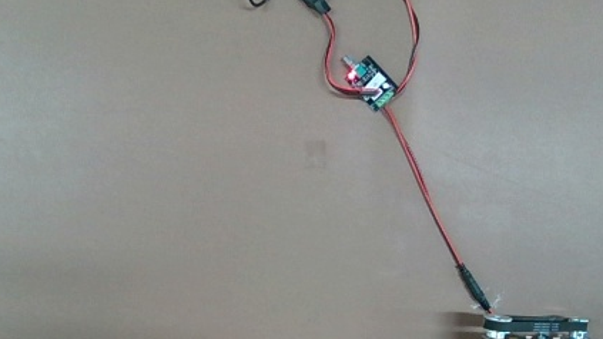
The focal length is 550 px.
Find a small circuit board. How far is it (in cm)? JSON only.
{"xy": [367, 76], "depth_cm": 58.0}
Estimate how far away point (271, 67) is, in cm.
58.3
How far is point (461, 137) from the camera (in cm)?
59.8
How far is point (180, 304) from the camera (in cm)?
60.6
